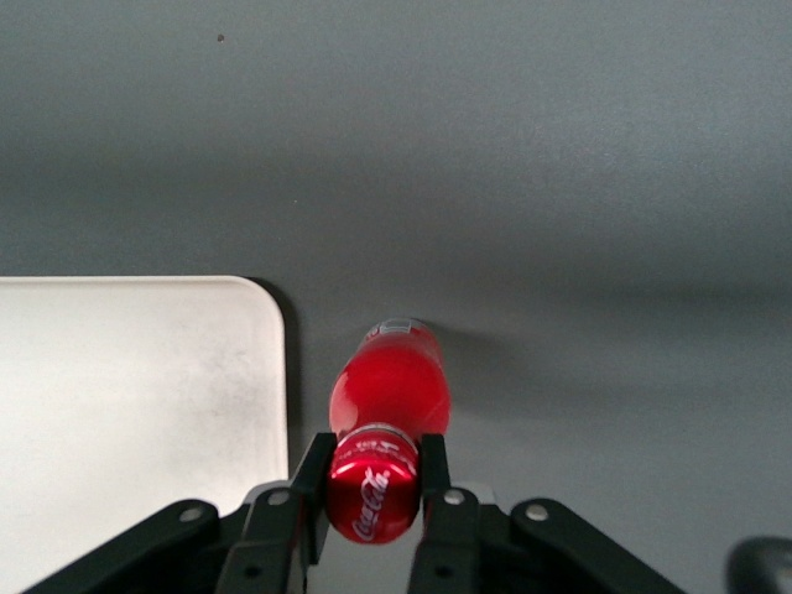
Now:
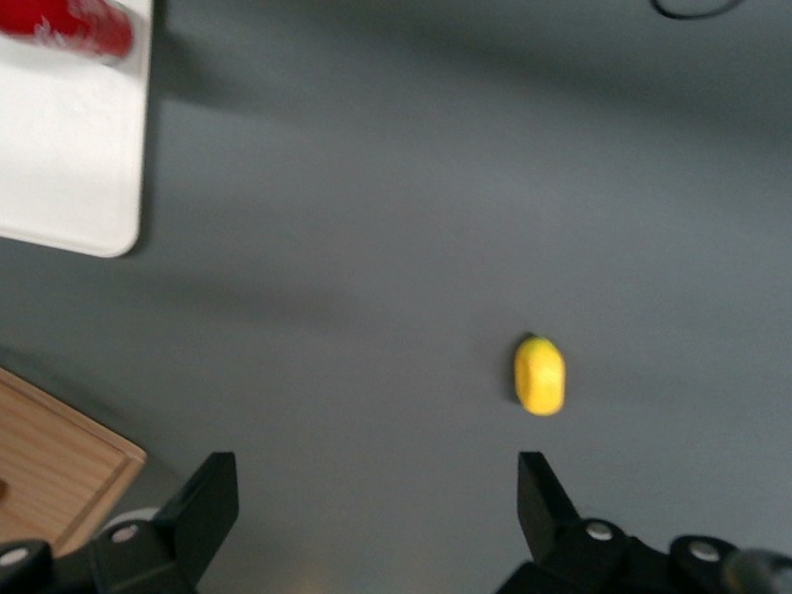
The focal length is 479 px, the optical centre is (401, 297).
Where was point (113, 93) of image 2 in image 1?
[235, 450]
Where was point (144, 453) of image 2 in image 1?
out of view
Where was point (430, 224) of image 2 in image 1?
[704, 525]
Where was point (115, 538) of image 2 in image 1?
on the gripper
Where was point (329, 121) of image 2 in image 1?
[532, 419]
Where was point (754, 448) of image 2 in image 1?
out of view
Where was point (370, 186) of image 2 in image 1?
[606, 491]
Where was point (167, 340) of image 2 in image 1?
out of view
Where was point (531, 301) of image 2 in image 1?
out of view
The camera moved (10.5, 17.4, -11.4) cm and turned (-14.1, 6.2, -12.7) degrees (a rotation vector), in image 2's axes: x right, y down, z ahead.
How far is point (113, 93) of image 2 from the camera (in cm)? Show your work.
Match in image 1: (235, 450)
Lens distortion: small
Without the rotation = (235, 450) rotated by (14.1, -6.2, 12.7) degrees = (165, 287)
Parallax in y = 287 - 93 = 194 px
Pixels from centre = 287 - 297 = -10 px
Depth = (focal length · move down - pixels from centre · move ahead) / parallax = (479 · 17.4 - (-10) · (-11.4)) / 194 = (8334.6 - 114) / 194 = 8220.6 / 194 = 42.4 cm
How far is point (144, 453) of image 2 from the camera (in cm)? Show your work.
Match in image 1: out of view, so can't triangulate
Depth by eye ≈ 53.2 cm
